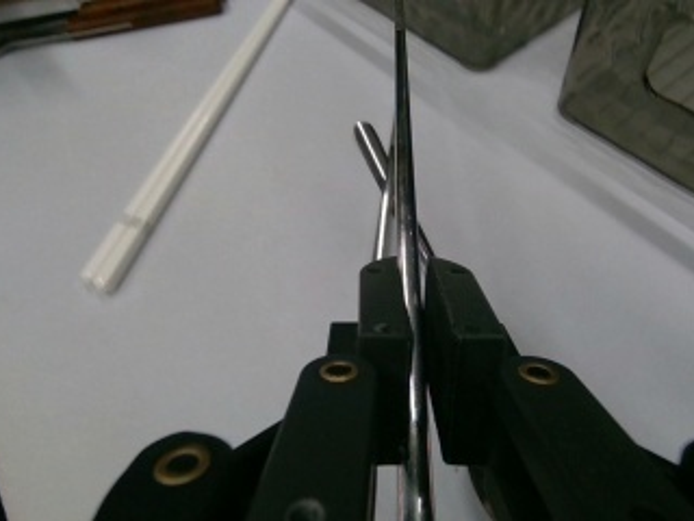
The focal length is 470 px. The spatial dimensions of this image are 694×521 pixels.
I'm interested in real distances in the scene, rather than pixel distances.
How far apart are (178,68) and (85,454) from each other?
20.9cm

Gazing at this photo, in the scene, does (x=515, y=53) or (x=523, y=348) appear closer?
(x=523, y=348)

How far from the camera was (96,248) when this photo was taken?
21.2cm

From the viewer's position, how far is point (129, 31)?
30.5 centimetres

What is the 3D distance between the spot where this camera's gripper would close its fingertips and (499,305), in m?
0.07

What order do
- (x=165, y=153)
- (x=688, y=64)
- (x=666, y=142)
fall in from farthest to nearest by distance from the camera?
(x=165, y=153)
(x=666, y=142)
(x=688, y=64)

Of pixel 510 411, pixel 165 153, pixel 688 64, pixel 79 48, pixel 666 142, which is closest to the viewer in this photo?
pixel 510 411

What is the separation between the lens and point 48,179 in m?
0.24

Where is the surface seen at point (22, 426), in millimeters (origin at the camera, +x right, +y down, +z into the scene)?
(-116, 60, 173)

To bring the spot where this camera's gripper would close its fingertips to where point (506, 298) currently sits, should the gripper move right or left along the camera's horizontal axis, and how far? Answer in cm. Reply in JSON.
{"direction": "right", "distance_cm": 4.5}

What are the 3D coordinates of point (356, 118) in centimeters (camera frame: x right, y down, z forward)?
(0.5, -6.9, 23.0)

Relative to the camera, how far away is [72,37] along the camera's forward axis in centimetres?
31.0

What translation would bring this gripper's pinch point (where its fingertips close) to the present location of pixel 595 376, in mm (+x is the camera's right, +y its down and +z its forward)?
(68, 31, 38)

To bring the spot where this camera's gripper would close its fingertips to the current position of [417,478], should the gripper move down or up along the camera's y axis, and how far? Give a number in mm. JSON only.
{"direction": "down", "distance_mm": 30}

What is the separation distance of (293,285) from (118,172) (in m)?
0.12

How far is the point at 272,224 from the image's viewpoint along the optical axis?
20.3cm

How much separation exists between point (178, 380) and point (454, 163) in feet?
0.46

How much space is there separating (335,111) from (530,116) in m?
0.09

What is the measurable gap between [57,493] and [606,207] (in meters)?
0.22

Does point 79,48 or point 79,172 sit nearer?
point 79,172

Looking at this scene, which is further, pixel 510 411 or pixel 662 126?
pixel 662 126

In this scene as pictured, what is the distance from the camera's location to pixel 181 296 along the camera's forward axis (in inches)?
7.53

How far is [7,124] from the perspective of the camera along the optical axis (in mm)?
271

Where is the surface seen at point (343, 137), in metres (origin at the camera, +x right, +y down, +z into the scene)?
(-0.001, -0.058, 0.224)

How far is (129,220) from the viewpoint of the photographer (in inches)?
8.45

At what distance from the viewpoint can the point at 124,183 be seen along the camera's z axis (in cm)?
23.1

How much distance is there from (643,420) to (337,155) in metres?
0.16
